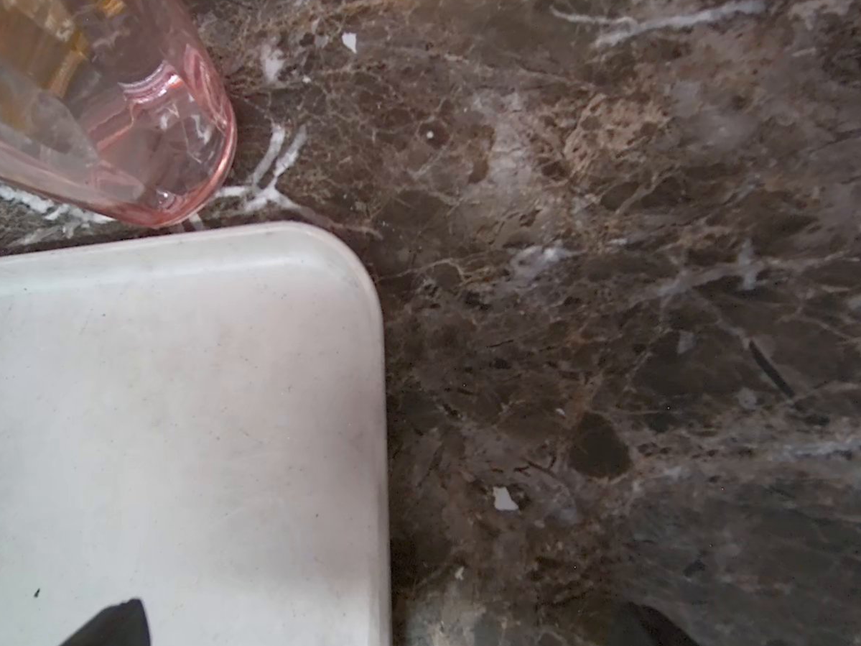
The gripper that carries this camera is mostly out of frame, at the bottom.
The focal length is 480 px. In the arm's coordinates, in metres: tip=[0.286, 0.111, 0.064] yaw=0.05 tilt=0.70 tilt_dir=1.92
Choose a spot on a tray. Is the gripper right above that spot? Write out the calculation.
Tray: pixel (64, 373)
Where the gripper would land: (420, 569)
Error right in the image ≈ -0.132 m
Error up in the image ≈ 0.059 m
Image right, in the arm's axes = (cos(yaw), sin(yaw)) = (cos(0.05), sin(0.05)) = (0.999, 0.050)
Image up, in the arm's axes = (-sin(yaw), cos(yaw)) = (-0.050, 0.999)
Move = error right · image right + error up · image up = -0.132 · (0.999, 0.050) + 0.059 · (-0.050, 0.999) = (-0.135, 0.052) m
New position = tip + move = (0.286, 0.111) + (-0.135, 0.052) = (0.151, 0.163) m
Distance to move = √((-0.135)² + 0.052²) = 0.145 m
Lined up (within 0.02 m)? 0.145 ≥ 0.02, so no
